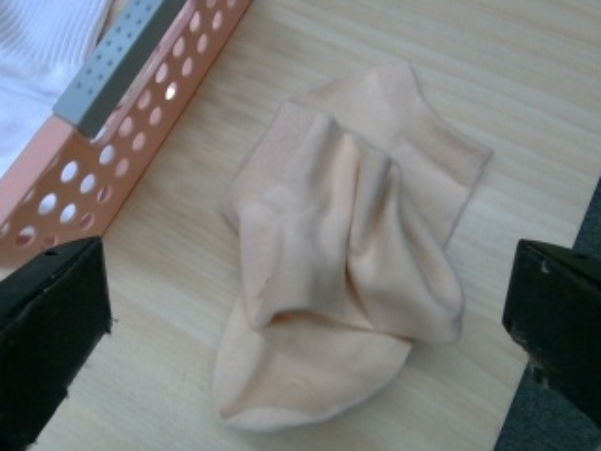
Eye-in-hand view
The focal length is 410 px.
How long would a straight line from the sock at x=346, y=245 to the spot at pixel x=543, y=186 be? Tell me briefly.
10.3 cm or so.

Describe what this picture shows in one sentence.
A pair of beige socks lies crumpled on a light wooden surface between two black gripper fingers, beside a pink basket with a grey handle that holds something white.

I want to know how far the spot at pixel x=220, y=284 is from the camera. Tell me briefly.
The camera is 19.7 cm from the spot at pixel x=220, y=284.

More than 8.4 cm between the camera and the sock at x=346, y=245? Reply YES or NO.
YES

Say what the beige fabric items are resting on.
They are resting on a light surface with a wood grain.

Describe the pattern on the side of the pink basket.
The side of the pink basket has rows of round and oval holes.

